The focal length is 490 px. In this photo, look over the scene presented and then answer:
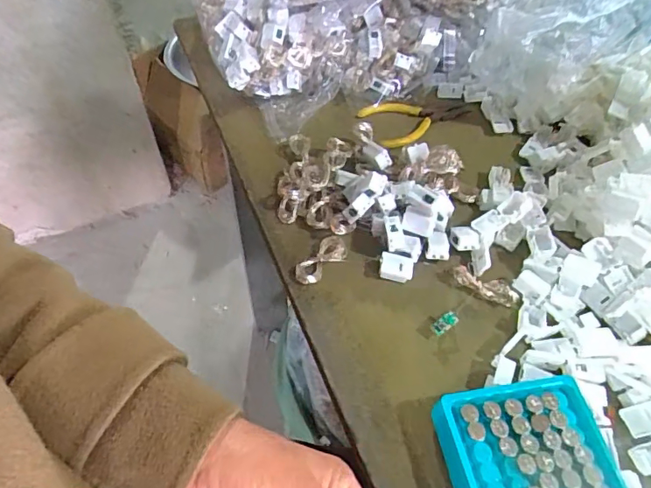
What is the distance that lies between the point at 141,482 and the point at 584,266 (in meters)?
0.340

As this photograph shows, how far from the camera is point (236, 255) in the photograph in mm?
1236

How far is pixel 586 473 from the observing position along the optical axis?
0.289 metres

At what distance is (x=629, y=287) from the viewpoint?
37.4cm

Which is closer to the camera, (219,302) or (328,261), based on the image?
(328,261)

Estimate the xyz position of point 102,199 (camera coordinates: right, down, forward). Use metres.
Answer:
(-0.570, -0.113, 1.251)

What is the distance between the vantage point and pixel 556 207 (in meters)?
0.435

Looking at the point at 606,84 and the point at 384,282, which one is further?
the point at 606,84

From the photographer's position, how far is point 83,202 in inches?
48.03

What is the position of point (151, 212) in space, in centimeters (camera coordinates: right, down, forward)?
(-48.3, -8.9, 136.0)

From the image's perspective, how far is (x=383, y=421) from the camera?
1.109 ft

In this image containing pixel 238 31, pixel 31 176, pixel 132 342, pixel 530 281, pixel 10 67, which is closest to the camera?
pixel 132 342

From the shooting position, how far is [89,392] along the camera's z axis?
0.793ft

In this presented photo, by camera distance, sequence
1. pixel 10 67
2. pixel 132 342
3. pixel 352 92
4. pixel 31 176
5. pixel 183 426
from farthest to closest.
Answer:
1. pixel 31 176
2. pixel 10 67
3. pixel 352 92
4. pixel 132 342
5. pixel 183 426

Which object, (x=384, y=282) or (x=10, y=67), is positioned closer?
(x=384, y=282)

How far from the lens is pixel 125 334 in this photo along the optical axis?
27.5cm

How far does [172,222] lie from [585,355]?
1.182 m

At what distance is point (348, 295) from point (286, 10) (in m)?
0.283

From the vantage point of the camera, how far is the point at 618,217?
0.370 meters

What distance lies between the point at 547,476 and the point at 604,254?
183 mm

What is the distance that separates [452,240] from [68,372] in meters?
0.301

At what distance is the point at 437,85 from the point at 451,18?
7.0cm

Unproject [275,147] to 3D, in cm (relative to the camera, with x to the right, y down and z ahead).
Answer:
(-5.1, -9.8, 49.4)
